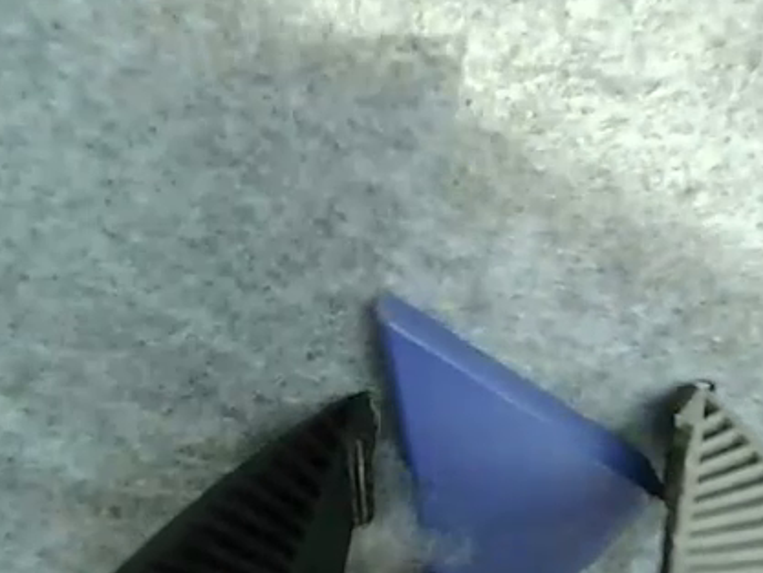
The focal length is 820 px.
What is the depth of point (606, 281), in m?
0.11
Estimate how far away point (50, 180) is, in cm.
10.5
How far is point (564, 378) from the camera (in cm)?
11.6
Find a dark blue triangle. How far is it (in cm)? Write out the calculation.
Pixel: (509, 489)
Edges: (412, 491), (625, 440)
Apparent size = √((625 - 412)² + (491 - 440)²) = 219 px
Actual size ≈ 3.1 cm
Depth = focal length × actual size / apparent size = 820 × 3.1 / 219 = 11.6 cm
